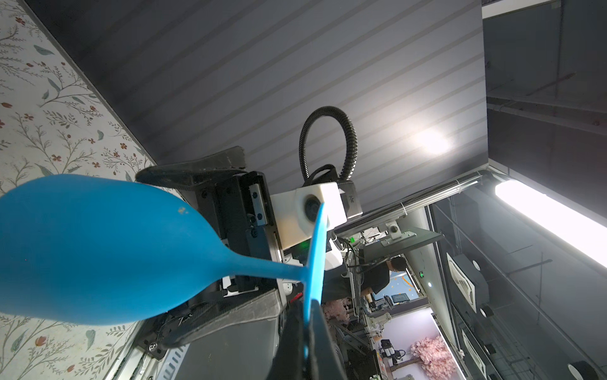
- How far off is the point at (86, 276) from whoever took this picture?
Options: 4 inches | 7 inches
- 4 inches
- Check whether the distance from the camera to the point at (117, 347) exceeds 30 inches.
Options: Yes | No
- No
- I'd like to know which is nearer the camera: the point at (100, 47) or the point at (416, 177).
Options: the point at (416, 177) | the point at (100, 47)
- the point at (100, 47)
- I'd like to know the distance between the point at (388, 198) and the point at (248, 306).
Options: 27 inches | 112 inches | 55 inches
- 27 inches
